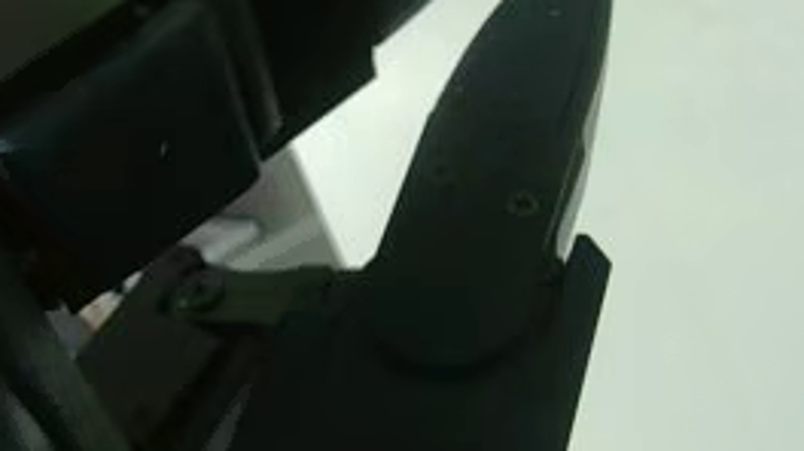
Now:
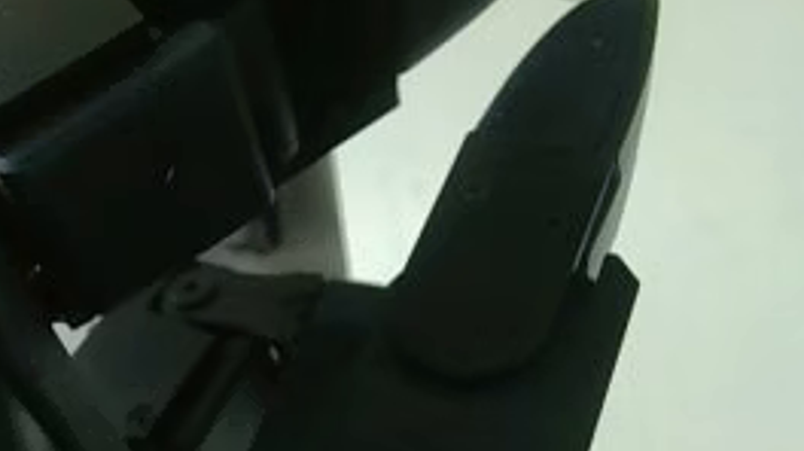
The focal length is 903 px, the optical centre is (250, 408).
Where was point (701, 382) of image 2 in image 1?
[702, 155]
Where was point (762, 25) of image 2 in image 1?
out of view
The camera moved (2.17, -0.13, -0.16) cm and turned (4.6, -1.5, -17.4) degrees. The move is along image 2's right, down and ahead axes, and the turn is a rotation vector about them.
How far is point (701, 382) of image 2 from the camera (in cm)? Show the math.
In image 1: (702, 155)
Lens distortion: small
Corrected for the turn = (702, 155) rotated by (-4.6, 1.5, 17.4) degrees = (770, 377)
Parallax in x = 770 - 701 = 69 px
Pixels from centre = 770 - 250 = 520 px
Depth = (focal length * move right - pixels from centre * move ahead) / parallax = (903 * 2.17 - 520 * (-0.16)) / 69 = (1959.51 - (-83.2)) / 69 = 2042.71 / 69 = 29.6 cm
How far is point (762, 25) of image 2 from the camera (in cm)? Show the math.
In image 1: out of view, so can't triangulate
Estimated depth: about 24.0 cm
